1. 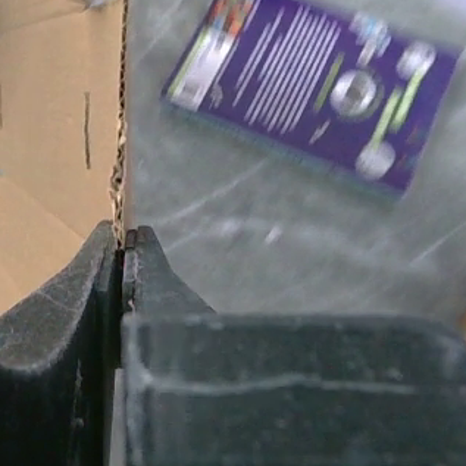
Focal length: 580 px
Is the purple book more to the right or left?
Right
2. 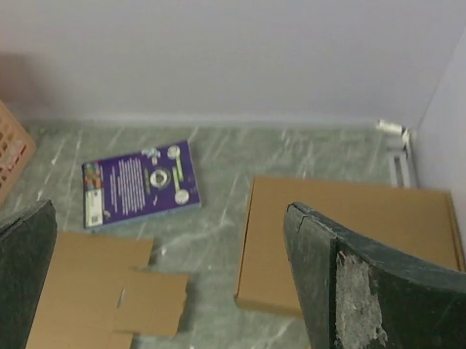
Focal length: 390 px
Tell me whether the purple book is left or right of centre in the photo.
Left
